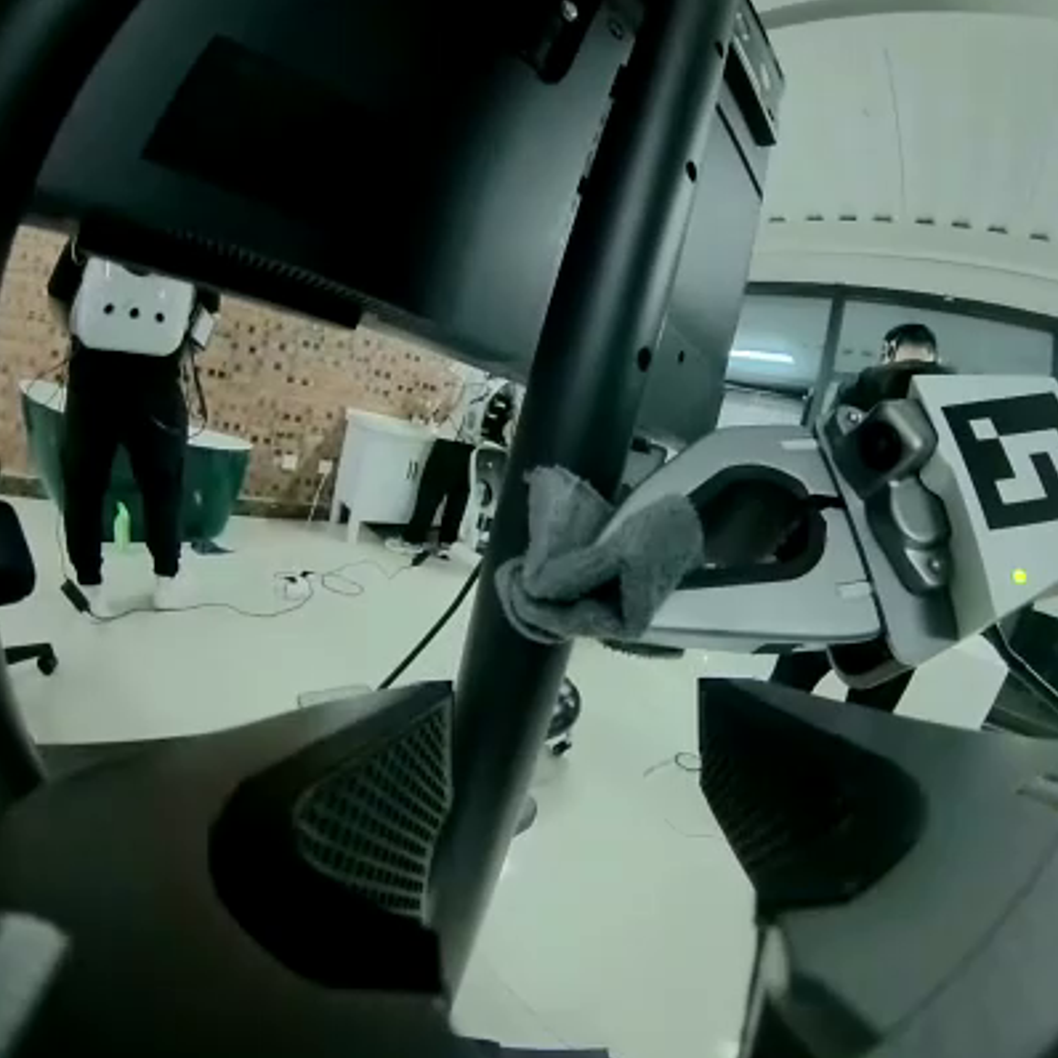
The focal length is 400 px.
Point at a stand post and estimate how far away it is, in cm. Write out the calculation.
Location: (607, 317)
Edge pixels: (523, 408), (631, 438)
Apparent size = sqrt((631 - 523)**2 + (438 - 408)**2) = 112 px
Real size ~ 4.4 cm
Distance = focal length * real size / apparent size = 400 * 4.4 / 112 = 15.7 cm
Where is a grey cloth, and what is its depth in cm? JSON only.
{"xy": [583, 583], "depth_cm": 11.0}
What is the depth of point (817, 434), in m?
0.15
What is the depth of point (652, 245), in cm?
14.6
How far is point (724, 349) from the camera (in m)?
0.54
